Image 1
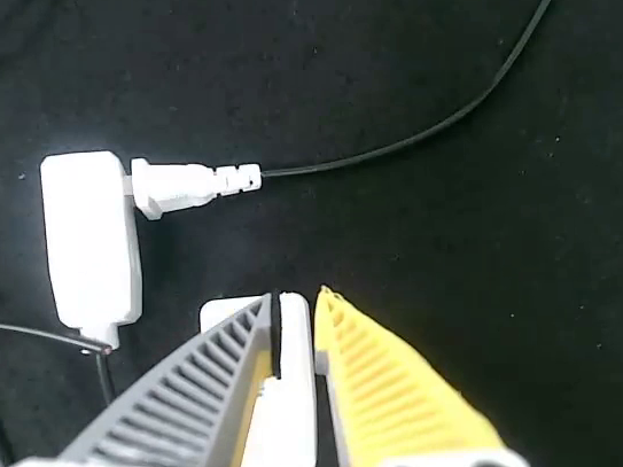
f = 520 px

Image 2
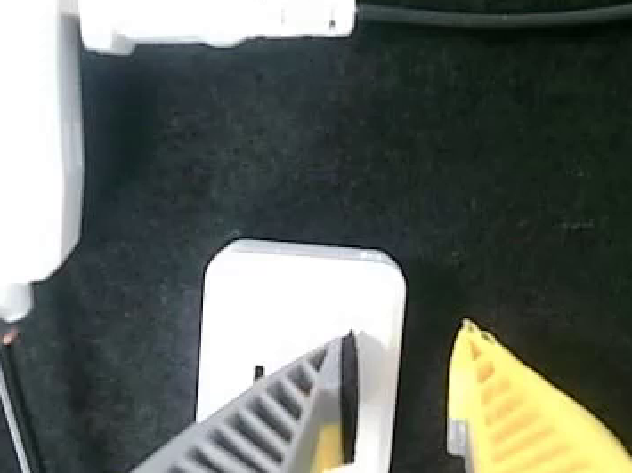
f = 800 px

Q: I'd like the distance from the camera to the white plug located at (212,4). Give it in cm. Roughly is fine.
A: 12 centimeters or so.
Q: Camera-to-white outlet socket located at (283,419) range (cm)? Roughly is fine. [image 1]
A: 14 centimeters, roughly.
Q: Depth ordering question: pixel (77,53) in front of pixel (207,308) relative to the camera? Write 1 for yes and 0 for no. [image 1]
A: 0
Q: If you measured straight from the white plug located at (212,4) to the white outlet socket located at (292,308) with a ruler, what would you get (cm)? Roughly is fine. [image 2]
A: About 5 centimeters apart.
